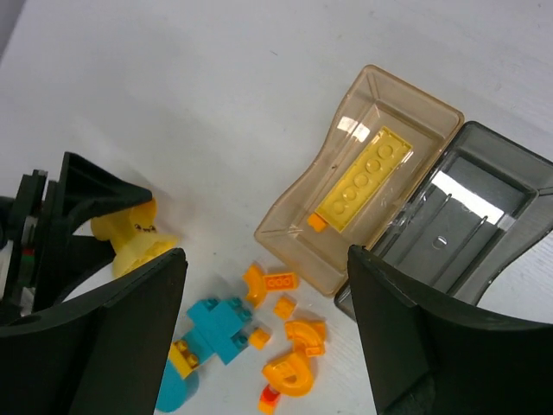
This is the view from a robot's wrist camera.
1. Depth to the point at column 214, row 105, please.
Estimated at 36.9 centimetres.
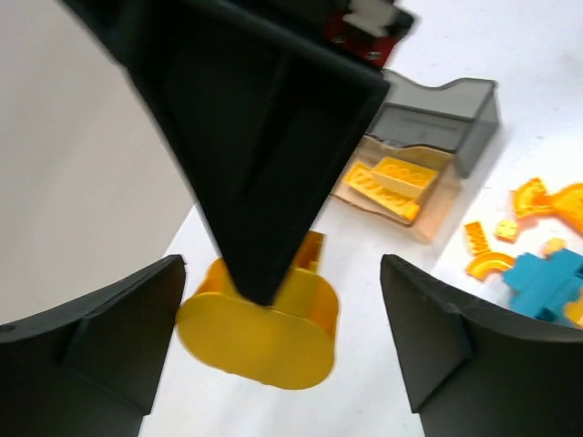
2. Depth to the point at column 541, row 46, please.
Estimated at 38.2 centimetres.
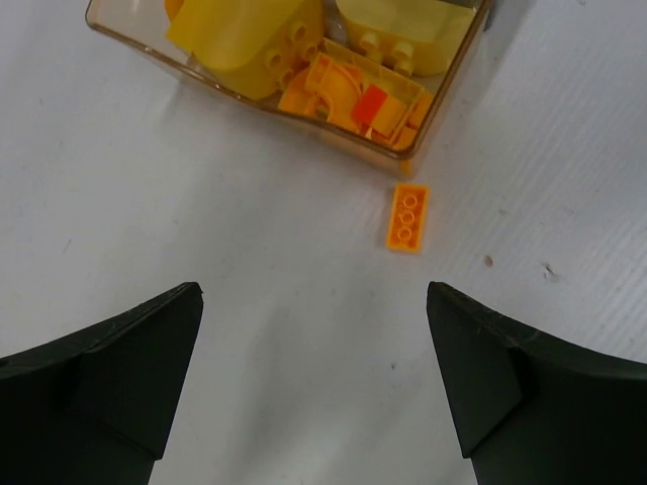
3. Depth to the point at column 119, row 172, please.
Estimated at 24.4 centimetres.
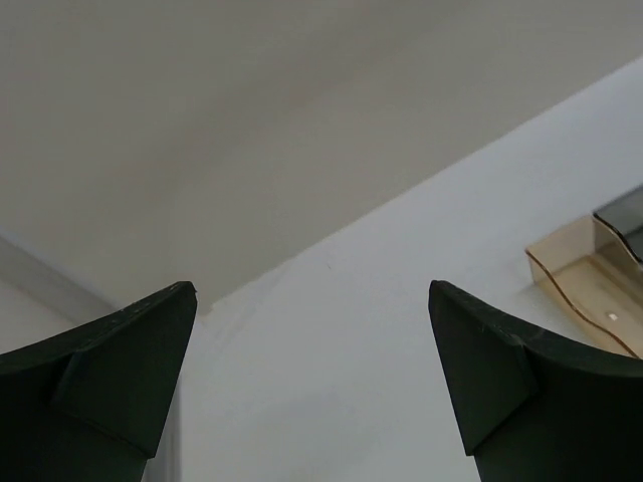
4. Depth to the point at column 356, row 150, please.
Estimated at 58.7 centimetres.
